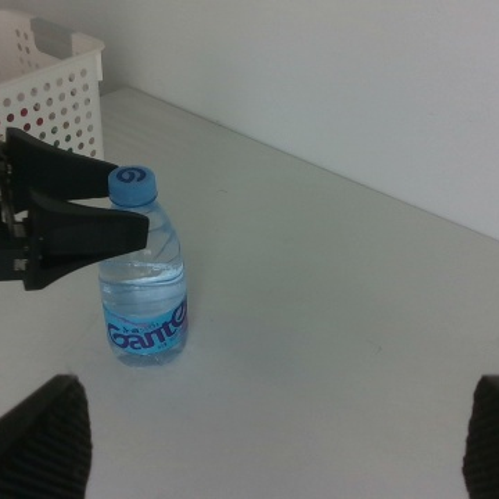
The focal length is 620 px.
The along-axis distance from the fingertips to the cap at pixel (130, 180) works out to 0.302 m.
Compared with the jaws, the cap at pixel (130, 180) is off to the left.
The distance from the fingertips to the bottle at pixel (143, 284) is 0.331 m.
